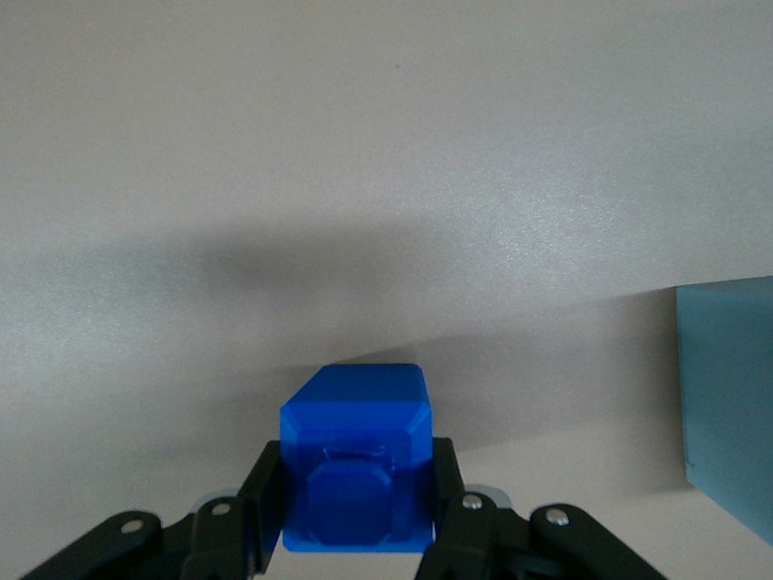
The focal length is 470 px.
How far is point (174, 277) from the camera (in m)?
0.204
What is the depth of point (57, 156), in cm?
20.3
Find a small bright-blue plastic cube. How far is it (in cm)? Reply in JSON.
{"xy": [355, 429], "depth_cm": 12.9}
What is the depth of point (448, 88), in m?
0.197
